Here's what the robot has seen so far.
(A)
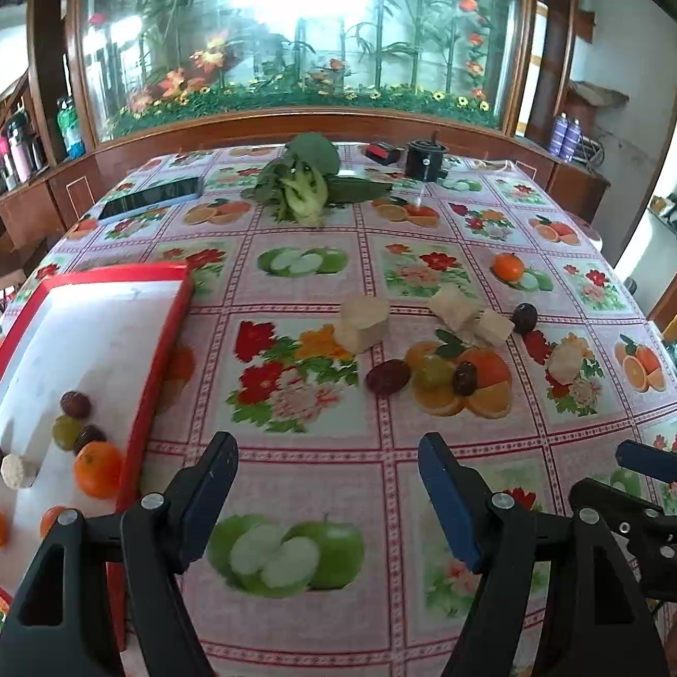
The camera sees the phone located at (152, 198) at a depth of 15 inches.
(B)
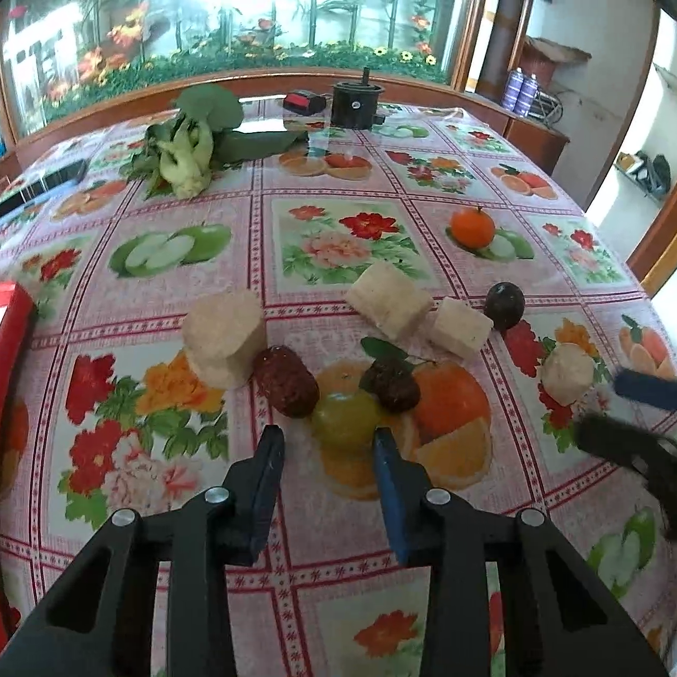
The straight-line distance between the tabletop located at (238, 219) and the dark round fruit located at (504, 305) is 7 inches.
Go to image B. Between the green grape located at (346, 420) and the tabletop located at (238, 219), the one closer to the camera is the green grape.
